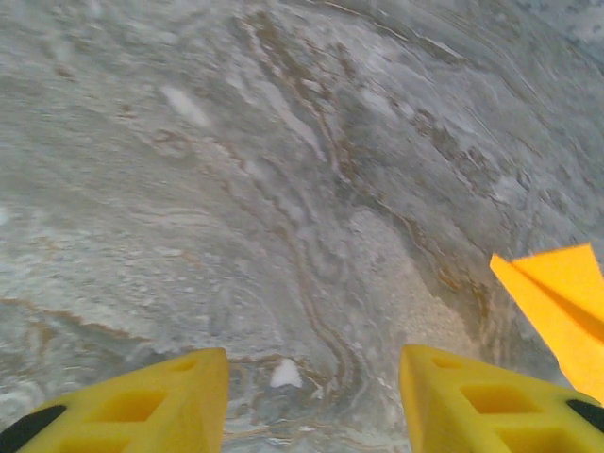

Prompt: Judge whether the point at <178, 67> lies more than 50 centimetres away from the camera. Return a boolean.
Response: False

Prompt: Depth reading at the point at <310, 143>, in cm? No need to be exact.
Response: About 27 centimetres from the camera.

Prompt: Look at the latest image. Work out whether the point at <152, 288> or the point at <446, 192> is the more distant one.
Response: The point at <446, 192>.

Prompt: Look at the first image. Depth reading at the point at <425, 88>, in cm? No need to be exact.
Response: Roughly 34 centimetres.

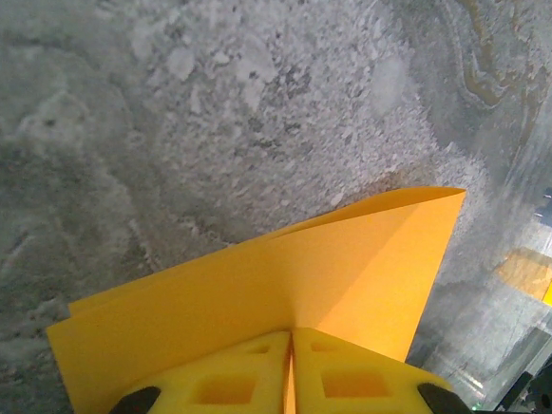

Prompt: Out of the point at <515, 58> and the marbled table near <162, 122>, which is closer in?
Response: The marbled table near <162, 122>, by the look of it.

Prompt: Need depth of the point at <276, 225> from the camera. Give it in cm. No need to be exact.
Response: Close to 7 centimetres.

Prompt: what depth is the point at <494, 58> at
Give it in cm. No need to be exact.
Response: Somewhere near 11 centimetres.

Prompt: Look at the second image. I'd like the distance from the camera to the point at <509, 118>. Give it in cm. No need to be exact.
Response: Estimated at 13 centimetres.

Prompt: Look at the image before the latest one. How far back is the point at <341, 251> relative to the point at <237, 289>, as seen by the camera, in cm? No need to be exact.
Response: 4 centimetres.

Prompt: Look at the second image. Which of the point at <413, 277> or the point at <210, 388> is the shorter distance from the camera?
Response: The point at <210, 388>, it seems.

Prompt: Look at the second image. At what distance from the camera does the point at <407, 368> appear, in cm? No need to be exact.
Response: 7 centimetres from the camera.

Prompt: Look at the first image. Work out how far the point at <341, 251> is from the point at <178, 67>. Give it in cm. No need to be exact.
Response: About 16 centimetres apart.

